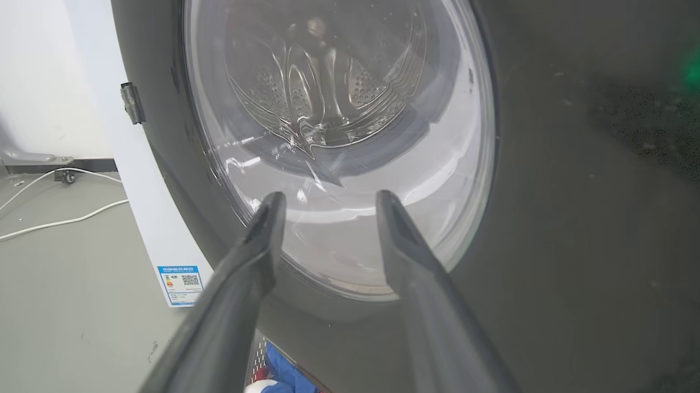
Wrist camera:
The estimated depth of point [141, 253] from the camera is 0.754m.
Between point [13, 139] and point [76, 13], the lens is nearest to point [76, 13].
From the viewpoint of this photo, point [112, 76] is 0.351m away.
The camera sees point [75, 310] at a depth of 0.618m.
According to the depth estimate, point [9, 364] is 0.517m from the camera.
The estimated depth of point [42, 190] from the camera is 0.932m.
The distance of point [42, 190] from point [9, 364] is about 0.644m.
